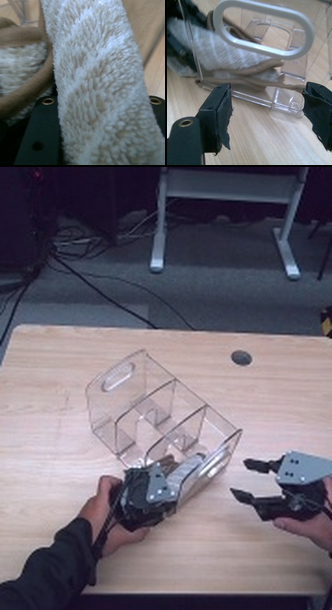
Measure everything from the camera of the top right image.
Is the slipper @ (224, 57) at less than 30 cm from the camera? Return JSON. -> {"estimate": true}
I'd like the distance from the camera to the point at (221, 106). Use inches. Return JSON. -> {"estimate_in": 3.0}
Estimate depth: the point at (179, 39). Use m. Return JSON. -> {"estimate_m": 0.180}
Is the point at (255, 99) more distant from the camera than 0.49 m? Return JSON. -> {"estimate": false}
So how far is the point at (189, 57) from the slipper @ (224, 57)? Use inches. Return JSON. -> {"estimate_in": 1.9}
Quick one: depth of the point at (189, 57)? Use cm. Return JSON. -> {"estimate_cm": 18.8}
